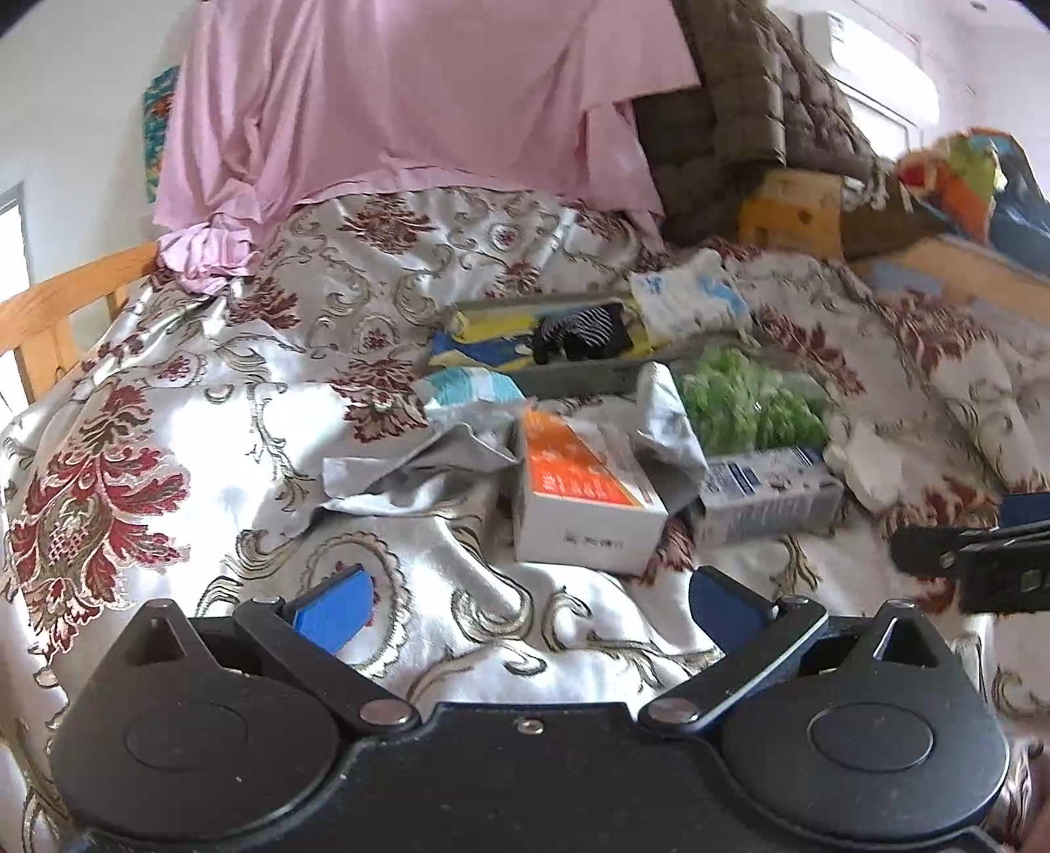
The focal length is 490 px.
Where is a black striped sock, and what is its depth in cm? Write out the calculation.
Position in the image: (581, 334)
Opposite edges: (533, 346), (624, 327)
Size in the image = sqrt((624 - 533)^2 + (346 - 327)^2) = 93 px
Actual size: about 9.5 cm
Depth = focal length * actual size / size in the image = 490 * 9.5 / 93 = 50.1 cm
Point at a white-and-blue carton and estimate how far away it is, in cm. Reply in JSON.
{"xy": [761, 489], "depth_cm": 30.4}
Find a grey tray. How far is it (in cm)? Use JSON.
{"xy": [578, 377], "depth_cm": 45.4}
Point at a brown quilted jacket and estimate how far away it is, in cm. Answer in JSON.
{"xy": [741, 105], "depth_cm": 67.2}
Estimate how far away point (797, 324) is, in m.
0.56
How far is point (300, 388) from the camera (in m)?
0.35
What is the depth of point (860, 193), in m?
0.56
